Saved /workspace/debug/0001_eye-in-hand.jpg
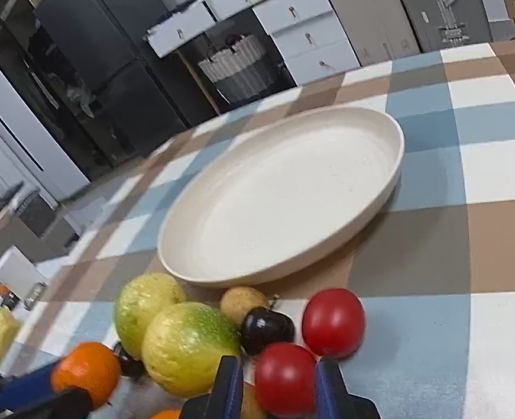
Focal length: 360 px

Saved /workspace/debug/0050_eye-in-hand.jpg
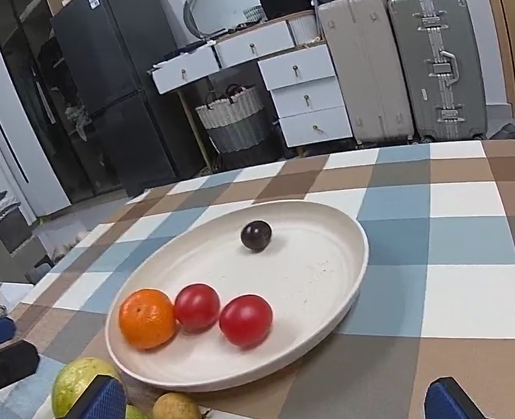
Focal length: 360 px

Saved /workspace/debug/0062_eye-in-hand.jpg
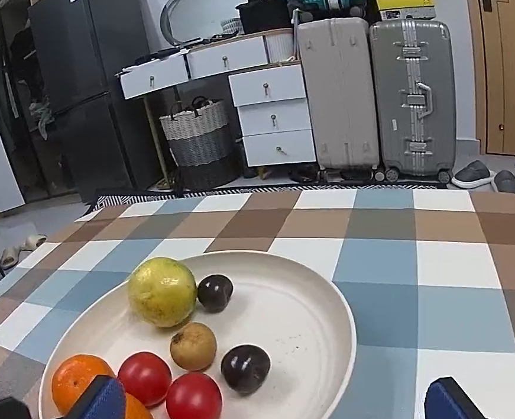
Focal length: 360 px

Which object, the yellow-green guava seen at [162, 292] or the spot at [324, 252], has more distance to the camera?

the spot at [324, 252]

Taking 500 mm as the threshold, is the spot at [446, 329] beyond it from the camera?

no

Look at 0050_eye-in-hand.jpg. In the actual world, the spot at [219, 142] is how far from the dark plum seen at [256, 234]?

1833 mm

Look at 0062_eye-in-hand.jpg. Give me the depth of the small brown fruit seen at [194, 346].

202 mm

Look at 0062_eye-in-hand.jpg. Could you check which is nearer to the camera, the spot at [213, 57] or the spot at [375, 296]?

the spot at [375, 296]

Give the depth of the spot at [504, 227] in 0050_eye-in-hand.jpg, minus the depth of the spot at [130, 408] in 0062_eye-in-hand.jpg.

88 mm

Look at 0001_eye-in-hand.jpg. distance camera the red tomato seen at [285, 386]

128 mm

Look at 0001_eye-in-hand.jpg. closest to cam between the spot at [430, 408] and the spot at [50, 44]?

the spot at [430, 408]

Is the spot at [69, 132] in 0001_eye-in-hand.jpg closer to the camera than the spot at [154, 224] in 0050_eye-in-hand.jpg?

no

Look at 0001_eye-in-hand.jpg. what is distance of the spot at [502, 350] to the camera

116 mm

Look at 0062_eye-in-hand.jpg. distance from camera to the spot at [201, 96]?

2119 mm

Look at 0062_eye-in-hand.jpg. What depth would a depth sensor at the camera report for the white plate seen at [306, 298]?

240 mm

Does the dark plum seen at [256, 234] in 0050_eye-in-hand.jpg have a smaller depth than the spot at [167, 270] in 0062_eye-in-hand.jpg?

no

